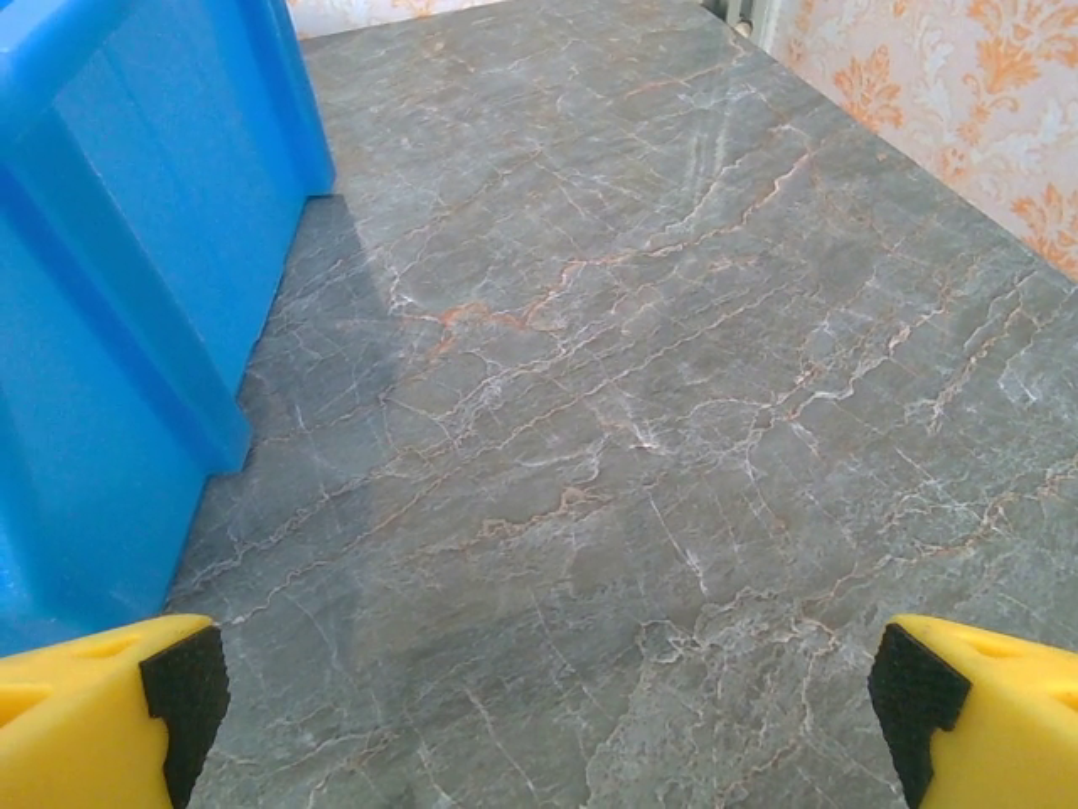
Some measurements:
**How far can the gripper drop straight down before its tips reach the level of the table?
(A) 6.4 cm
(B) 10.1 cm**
(A)

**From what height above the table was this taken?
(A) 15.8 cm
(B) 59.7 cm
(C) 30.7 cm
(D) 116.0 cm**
(A)

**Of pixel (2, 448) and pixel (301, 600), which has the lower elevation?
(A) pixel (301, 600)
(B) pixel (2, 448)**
(A)

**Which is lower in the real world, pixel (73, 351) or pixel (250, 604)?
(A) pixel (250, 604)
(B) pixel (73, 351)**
(A)

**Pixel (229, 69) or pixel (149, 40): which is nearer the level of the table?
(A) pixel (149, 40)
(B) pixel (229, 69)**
(B)

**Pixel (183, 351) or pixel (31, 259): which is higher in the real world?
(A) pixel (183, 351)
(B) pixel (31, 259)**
(B)

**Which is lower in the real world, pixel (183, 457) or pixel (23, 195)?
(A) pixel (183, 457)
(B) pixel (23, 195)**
(A)

